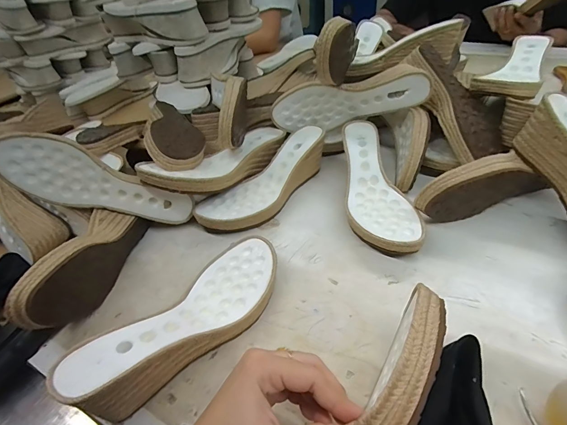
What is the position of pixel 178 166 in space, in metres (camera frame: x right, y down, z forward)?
(-0.144, -0.063, 0.457)

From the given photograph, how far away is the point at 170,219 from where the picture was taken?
474 mm

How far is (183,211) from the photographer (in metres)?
0.473

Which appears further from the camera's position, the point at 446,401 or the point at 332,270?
the point at 332,270

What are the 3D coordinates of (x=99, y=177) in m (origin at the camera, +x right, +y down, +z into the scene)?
(-0.244, -0.046, 0.445)

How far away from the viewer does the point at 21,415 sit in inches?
12.81

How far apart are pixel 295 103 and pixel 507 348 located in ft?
1.378

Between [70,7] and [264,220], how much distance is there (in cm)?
93.6

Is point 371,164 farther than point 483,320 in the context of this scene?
Yes

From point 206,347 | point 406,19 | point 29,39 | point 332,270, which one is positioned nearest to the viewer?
point 206,347

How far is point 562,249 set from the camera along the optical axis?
15.43 inches

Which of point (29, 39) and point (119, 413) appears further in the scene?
point (29, 39)

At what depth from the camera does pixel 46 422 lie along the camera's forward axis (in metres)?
0.316

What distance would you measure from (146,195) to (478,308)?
421 millimetres

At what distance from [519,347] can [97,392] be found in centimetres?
35.8

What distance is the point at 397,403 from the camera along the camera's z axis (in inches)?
8.50

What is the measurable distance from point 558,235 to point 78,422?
1.823ft

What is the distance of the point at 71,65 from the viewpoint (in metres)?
0.996

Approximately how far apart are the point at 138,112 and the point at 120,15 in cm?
38.2

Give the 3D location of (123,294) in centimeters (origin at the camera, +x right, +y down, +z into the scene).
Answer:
(-19.6, 9.9, 40.9)

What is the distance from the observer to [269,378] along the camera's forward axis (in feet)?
0.722

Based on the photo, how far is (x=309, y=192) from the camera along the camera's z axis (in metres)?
0.523

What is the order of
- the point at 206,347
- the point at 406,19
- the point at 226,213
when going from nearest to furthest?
1. the point at 206,347
2. the point at 226,213
3. the point at 406,19
